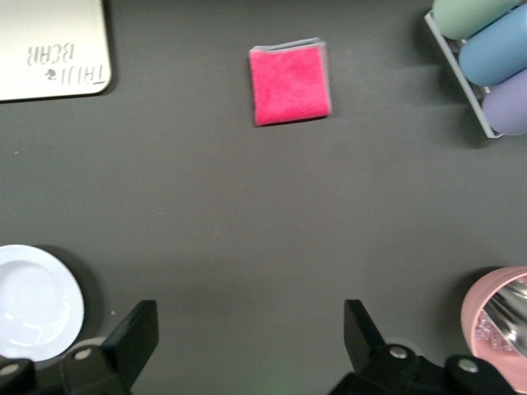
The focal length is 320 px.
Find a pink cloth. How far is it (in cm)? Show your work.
Location: (290, 73)
Opposite edges: (286, 43), (294, 120)
Size in the image = sqrt((294 - 286)^2 + (120 - 43)^2) = 77 px
Actual size ≈ 12.4 cm
Depth = focal length * actual size / size in the image = 320 * 12.4 / 77 = 51.5 cm
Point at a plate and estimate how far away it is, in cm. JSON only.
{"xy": [41, 296], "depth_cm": 58.7}
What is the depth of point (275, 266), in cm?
56.7
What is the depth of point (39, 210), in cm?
57.6
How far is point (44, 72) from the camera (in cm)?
54.0
